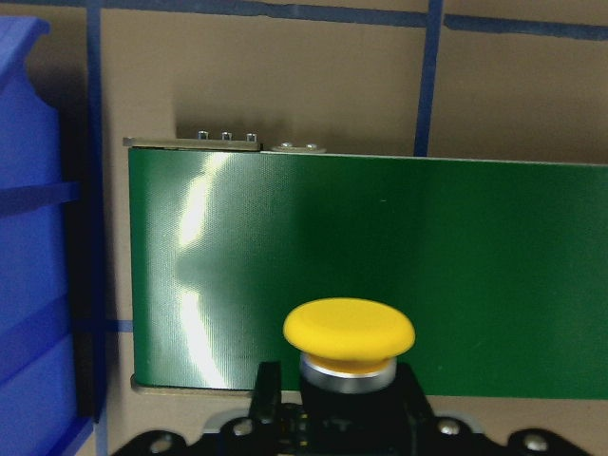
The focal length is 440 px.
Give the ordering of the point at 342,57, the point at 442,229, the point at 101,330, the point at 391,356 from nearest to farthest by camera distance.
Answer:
the point at 391,356 → the point at 442,229 → the point at 342,57 → the point at 101,330

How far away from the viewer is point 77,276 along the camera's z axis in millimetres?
342

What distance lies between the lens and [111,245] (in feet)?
1.106

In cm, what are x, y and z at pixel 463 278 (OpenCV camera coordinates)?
(9.7, 3.0, 27.2)

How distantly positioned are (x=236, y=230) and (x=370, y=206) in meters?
0.082

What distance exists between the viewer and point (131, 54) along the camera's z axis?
31.2 centimetres

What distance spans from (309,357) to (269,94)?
225 millimetres

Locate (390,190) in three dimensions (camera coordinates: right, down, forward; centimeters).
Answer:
(5.0, -2.3, 26.2)

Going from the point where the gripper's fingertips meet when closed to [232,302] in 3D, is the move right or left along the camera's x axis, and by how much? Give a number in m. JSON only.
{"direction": "left", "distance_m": 0.059}

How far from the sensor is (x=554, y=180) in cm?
26.1

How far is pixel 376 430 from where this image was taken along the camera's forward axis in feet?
0.363

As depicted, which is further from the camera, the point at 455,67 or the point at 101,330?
the point at 101,330

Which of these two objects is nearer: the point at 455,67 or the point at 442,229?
the point at 442,229

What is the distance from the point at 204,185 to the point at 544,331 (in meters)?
0.230

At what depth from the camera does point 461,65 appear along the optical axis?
316 mm

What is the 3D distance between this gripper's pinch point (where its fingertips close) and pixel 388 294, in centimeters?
12.0

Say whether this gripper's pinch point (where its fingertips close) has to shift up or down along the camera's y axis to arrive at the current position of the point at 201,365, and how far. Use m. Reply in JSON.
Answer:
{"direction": "down", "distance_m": 0.029}

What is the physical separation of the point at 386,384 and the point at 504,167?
0.177m

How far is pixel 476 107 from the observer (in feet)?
1.052

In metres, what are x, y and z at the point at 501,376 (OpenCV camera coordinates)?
(0.125, 0.094, 0.282)

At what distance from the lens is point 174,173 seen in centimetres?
25.9

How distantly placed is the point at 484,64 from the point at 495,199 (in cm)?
11.4

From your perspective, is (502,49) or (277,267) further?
(502,49)

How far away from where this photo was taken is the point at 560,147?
32.6 centimetres

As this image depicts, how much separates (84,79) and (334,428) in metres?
0.305

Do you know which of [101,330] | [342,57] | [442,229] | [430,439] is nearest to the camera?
[430,439]

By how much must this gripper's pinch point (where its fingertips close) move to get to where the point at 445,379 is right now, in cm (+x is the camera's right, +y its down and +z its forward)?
(7.6, 3.9, 12.2)
